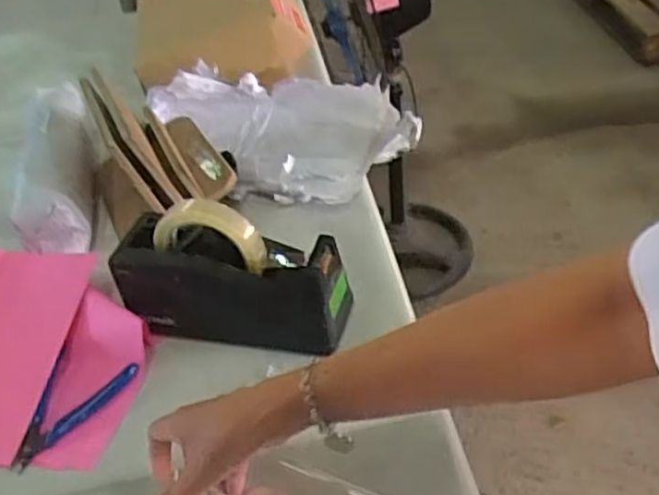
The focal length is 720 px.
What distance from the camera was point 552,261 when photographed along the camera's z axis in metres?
1.826

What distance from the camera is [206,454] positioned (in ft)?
1.500

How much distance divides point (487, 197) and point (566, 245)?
257 mm

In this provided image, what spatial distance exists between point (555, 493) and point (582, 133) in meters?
1.169

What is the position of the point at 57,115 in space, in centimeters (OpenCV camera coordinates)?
(-30.9, -14.9, 83.4)

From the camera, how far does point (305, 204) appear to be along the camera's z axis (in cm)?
78.4

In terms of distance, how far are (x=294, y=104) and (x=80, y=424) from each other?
474 mm

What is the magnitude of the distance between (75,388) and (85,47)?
70.5 cm

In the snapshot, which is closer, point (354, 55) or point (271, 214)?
point (271, 214)

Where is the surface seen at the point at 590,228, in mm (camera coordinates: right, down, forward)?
(674, -49, 1856)

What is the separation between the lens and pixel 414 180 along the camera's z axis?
2.049m

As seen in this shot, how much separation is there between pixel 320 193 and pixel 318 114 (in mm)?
155

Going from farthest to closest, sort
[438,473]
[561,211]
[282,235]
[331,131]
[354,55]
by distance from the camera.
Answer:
[561,211], [354,55], [331,131], [282,235], [438,473]

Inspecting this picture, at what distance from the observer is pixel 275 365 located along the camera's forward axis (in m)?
0.636

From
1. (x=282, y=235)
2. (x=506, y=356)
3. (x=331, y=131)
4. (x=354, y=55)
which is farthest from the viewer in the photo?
(x=354, y=55)

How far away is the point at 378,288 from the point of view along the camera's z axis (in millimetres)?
700

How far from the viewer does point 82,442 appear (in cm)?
59.1

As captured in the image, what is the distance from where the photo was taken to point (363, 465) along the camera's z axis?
1.823ft

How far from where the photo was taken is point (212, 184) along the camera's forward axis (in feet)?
2.506

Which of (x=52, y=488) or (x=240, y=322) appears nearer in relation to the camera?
(x=52, y=488)

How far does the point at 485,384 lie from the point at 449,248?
1456 millimetres

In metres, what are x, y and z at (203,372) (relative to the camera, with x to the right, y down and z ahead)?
(-0.111, 0.110, 0.639)
